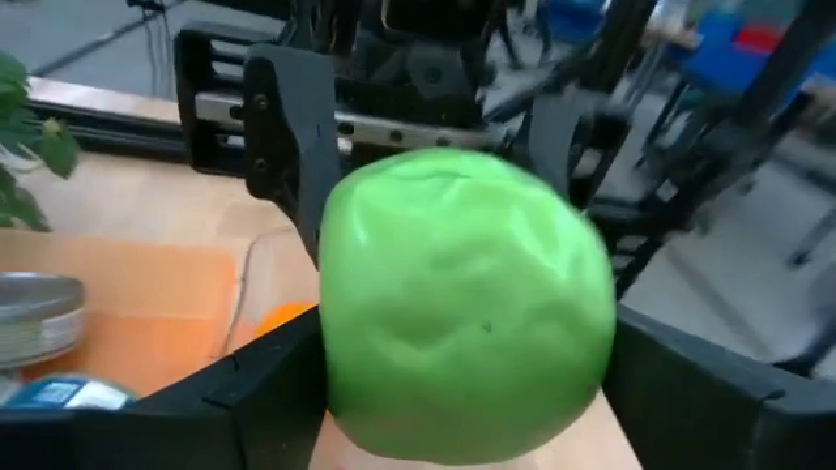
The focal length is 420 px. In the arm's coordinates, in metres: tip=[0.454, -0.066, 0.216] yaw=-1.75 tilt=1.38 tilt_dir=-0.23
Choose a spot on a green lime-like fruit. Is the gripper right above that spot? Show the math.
Green lime-like fruit: pixel (468, 298)
Where the gripper would land: (460, 313)
Error right in the image: about -0.007 m
Error up in the image: about -0.023 m, ignoring height (the point only appears above the landing spot because of the viewpoint)
Image right, in the arm's axes = (cos(yaw), sin(yaw)) = (cos(-1.75), sin(-1.75)) = (-0.178, -0.984)
Image up, in the arm's axes = (-sin(yaw), cos(yaw)) = (0.984, -0.178)
Move = error right * image right + error up * image up = -0.007 * (-0.178, -0.984) + (-0.023) * (0.984, -0.178) = (-0.021, 0.011) m
Goal = tip + move = (0.454, -0.066) + (-0.021, 0.011) = (0.433, -0.055) m
Distance to move = sqrt((-0.021)^2 + 0.011^2) = 0.024 m
Lined up (within 0.02 m)? 0.024 >= 0.02, so no
